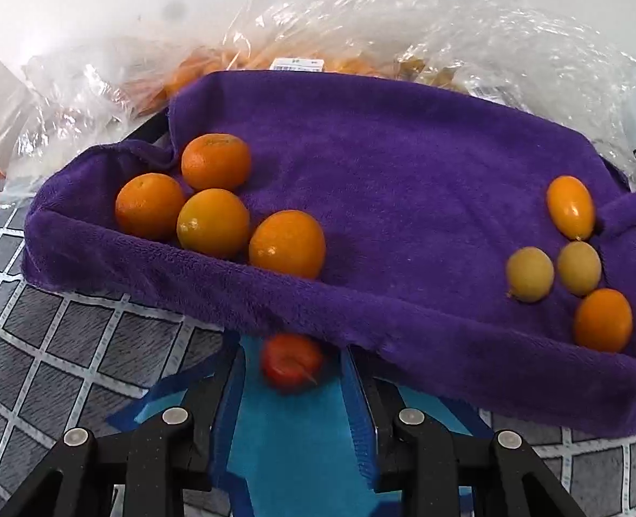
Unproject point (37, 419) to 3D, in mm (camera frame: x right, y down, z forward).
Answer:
(-129, 75, 99)

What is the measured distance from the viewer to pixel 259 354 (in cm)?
12.7

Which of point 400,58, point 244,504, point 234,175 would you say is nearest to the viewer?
point 244,504

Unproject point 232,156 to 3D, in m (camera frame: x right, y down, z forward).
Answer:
(-0.047, -0.056, 0.174)

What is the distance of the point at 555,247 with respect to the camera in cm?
15.6

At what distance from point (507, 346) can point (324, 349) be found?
6.3 centimetres

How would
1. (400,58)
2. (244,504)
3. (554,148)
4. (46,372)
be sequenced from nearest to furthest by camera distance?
(244,504), (46,372), (554,148), (400,58)

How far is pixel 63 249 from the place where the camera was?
0.434ft

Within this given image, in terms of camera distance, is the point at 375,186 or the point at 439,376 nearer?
the point at 439,376

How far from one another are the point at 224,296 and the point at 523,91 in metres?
0.297

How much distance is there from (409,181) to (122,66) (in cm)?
28.9

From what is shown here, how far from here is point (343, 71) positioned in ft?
0.848

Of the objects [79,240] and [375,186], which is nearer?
[79,240]

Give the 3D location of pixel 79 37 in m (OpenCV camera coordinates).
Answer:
(-0.364, -0.356, 0.335)

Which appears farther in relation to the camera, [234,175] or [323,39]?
[323,39]

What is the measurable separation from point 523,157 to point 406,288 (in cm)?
16.2

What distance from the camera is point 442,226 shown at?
16.8 centimetres

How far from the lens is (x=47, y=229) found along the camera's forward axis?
0.428ft

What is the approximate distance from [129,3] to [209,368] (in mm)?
482

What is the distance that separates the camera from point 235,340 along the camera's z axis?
0.132m

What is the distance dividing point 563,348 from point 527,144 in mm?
187

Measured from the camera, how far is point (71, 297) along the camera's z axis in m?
0.146

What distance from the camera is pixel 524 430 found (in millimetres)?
101
